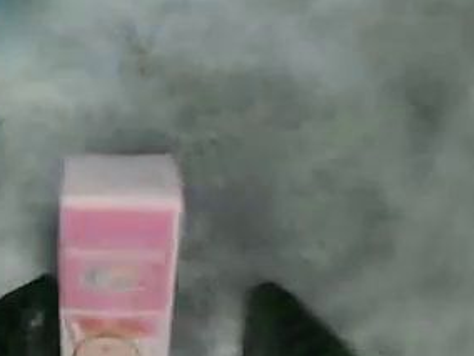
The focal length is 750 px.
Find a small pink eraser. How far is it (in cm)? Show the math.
Position in the image: (115, 320)
Edge pixels: (60, 339), (169, 339)
Span in the image = 169 - 60 = 109 px
Actual span: about 1.6 cm
Distance = focal length * actual span / span in the image = 750 * 1.6 / 109 = 11.0 cm
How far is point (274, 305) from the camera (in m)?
0.115
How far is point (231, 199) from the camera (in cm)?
11.2
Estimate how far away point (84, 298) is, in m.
0.110
